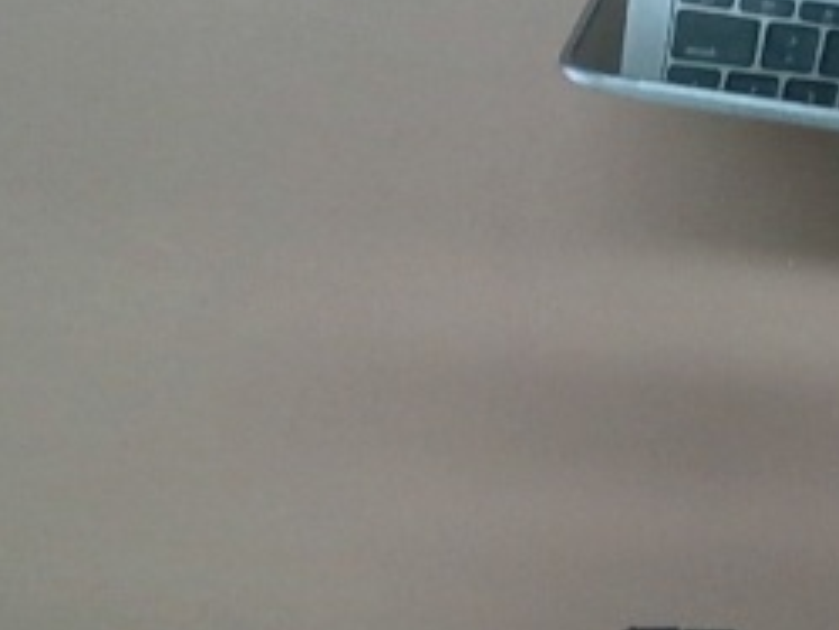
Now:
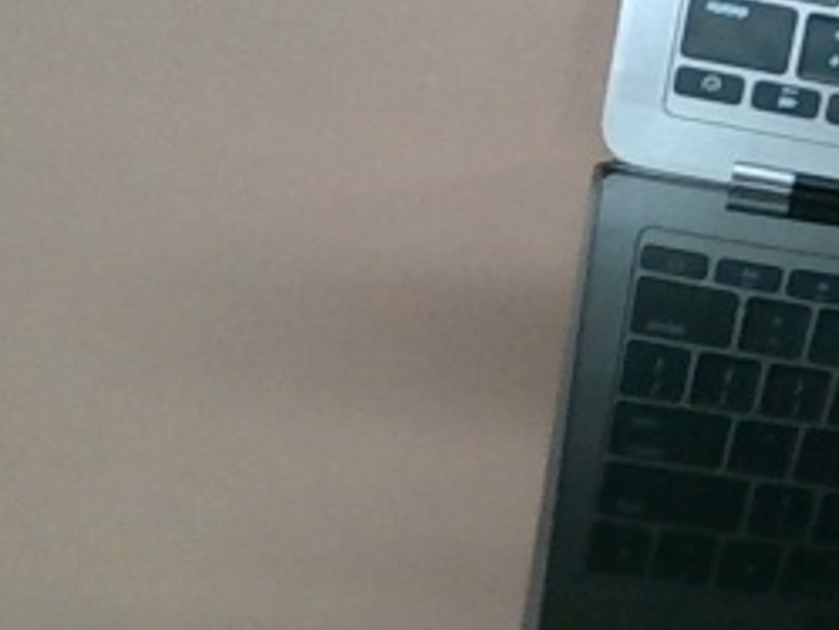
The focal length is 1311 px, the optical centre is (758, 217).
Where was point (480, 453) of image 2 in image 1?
[550, 165]
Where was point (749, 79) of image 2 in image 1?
out of view
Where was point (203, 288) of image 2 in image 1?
[327, 28]
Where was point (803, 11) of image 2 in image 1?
out of view
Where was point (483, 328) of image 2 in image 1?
[550, 59]
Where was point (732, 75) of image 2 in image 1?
out of view
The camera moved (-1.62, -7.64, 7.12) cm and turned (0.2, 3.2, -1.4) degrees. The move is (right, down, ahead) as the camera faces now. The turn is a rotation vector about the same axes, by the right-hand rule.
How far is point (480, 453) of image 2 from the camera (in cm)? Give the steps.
In image 1: (550, 165)
Lens distortion: small
Corrected for the turn = (550, 165) rotated by (-0.2, -3.2, 1.4) degrees = (476, 163)
Disparity in y = 163 - 453 = -290 px
Pixels from centre = 163 - 217 = -54 px
Depth = (focal length × move down - pixels from centre × move ahead) / disparity = (1311 × (-7.64) - (-54) × 7.12) / (-290) = (-10016.04 - (-384.48)) / (-290) = -9631.56 / (-290) = 33.2 cm
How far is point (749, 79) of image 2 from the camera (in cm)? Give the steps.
In image 1: out of view, so can't triangulate
Estimated depth ≈ 31.5 cm
